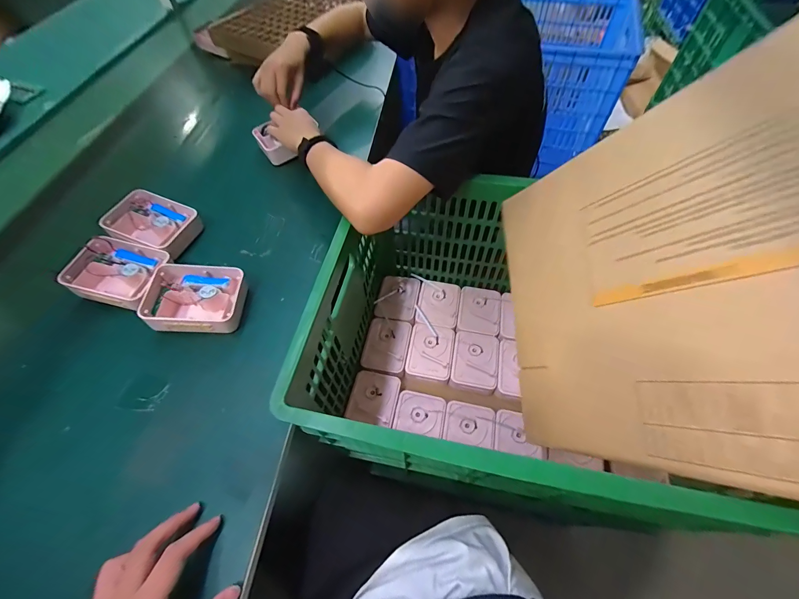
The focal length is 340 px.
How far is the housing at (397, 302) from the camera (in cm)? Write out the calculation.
Endpoints: (400, 277), (393, 319)
Real size ~ 10.7 cm
Apparent size = sqrt((400 - 393)**2 + (319 - 277)**2) = 43 px
Depth = focal length * real size / apparent size = 340 * 10.7 / 43 = 84.6 cm
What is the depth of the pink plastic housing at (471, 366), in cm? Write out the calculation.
Endpoints: (479, 334), (471, 390)
Real size ~ 12.7 cm
Apparent size = sqrt((479 - 471)**2 + (390 - 334)**2) = 57 px
Depth = focal length * real size / apparent size = 340 * 12.7 / 57 = 75.8 cm
